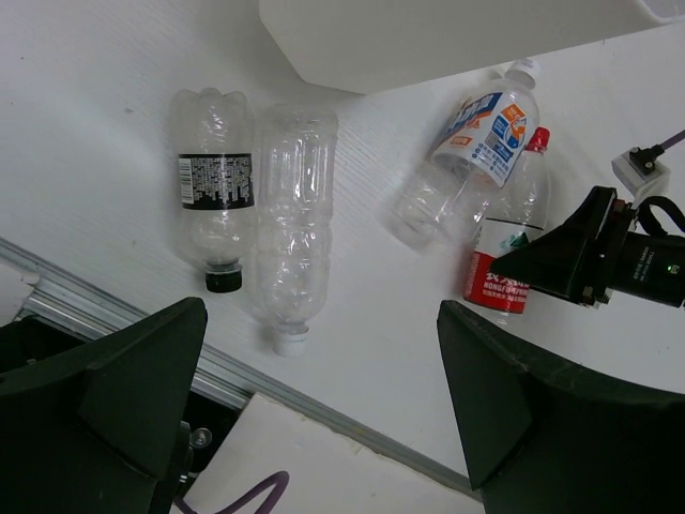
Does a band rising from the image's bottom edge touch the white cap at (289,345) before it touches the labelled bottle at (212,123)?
yes
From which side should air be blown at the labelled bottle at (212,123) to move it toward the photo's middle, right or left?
left
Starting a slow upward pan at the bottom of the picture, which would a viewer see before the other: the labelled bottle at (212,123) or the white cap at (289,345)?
the white cap
